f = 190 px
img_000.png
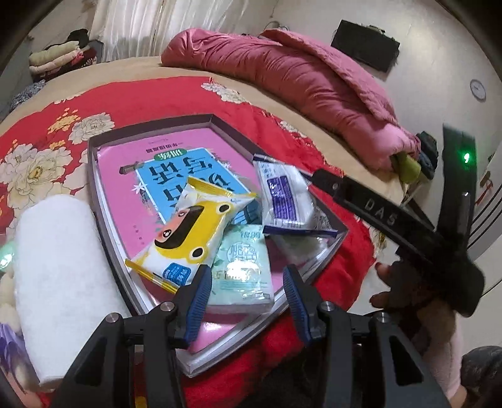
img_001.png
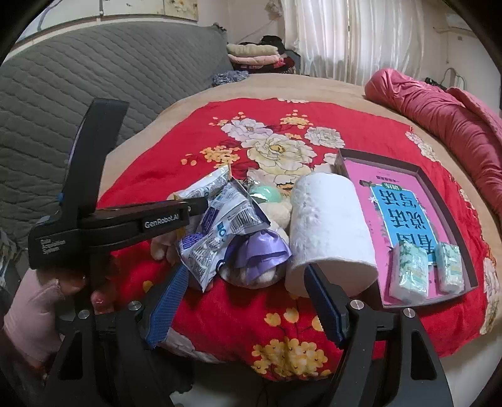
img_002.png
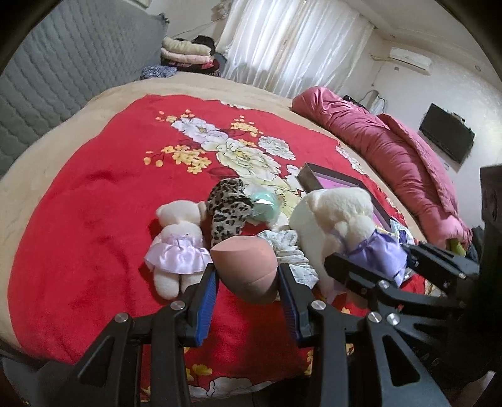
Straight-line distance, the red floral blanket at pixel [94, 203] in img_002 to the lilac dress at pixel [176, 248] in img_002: 139 mm.
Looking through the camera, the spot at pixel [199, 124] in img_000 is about 311 mm away.
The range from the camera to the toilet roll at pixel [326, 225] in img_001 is 161 mm.
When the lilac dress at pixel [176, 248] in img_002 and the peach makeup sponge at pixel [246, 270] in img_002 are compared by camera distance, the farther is the lilac dress.
